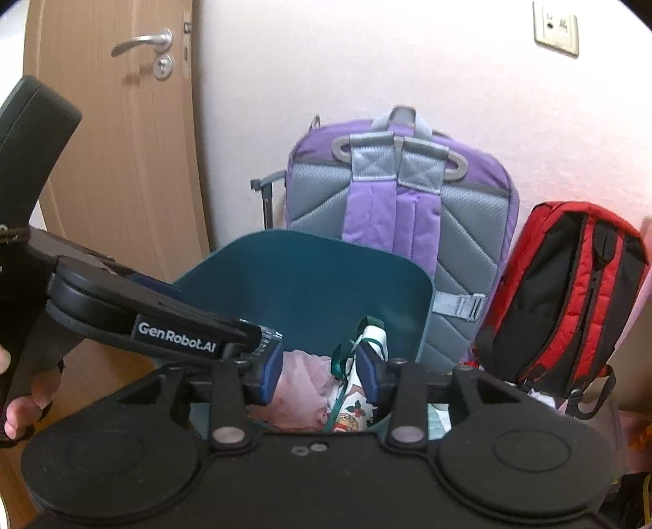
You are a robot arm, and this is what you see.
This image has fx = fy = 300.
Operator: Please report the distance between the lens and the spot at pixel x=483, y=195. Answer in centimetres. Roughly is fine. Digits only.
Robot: 29
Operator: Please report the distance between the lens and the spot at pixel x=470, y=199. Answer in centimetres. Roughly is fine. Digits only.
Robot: 30
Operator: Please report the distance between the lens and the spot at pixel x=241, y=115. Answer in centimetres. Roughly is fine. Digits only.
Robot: 59
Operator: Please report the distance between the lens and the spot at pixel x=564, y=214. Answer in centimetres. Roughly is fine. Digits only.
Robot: 35
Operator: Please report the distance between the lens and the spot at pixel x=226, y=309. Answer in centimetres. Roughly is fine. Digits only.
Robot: 35
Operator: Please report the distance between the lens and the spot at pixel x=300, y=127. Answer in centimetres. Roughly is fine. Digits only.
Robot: 55
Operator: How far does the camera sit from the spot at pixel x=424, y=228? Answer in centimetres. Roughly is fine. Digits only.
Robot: 32
